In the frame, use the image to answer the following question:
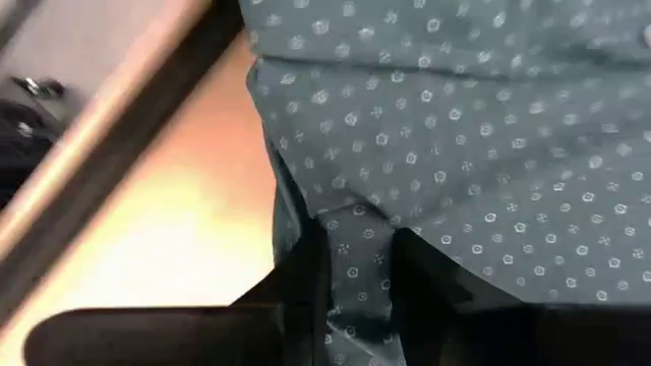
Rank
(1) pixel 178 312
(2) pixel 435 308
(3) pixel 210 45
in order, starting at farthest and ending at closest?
(3) pixel 210 45 → (2) pixel 435 308 → (1) pixel 178 312

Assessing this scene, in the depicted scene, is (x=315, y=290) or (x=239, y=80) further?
(x=239, y=80)

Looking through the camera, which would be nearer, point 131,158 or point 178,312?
point 178,312

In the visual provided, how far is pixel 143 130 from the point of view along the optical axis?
0.189 meters

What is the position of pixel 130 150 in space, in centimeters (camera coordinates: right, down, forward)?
(-11.5, -2.0, 19.1)

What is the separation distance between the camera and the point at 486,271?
118 mm

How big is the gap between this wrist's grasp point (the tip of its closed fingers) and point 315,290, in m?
0.042

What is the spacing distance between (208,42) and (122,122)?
67mm

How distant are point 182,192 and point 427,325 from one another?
0.167m

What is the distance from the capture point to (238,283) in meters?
0.195

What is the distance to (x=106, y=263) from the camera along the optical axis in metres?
0.199

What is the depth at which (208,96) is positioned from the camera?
0.192 m

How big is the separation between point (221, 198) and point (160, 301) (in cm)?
7.3

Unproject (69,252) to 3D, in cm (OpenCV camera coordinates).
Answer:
(-15.8, 4.1, 19.9)

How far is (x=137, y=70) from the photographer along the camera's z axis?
0.187 metres

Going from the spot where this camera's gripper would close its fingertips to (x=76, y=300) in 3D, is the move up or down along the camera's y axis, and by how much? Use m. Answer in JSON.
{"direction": "down", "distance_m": 0.051}

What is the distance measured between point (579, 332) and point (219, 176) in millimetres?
184

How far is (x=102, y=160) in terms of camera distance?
18.9 centimetres

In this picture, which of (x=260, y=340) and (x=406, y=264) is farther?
(x=406, y=264)

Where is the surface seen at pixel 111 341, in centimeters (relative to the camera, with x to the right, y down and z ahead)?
(-2.3, 1.7, 3.5)

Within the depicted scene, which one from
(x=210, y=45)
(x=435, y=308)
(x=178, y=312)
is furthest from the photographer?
(x=210, y=45)

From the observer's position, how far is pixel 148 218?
197mm

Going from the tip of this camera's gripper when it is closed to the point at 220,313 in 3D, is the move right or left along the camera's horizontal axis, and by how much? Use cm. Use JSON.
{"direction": "left", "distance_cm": 2.2}

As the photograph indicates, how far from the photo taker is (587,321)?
35 millimetres

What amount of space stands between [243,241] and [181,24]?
0.128m

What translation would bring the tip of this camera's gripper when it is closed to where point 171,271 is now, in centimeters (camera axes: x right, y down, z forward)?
(-10.4, 3.3, 8.7)
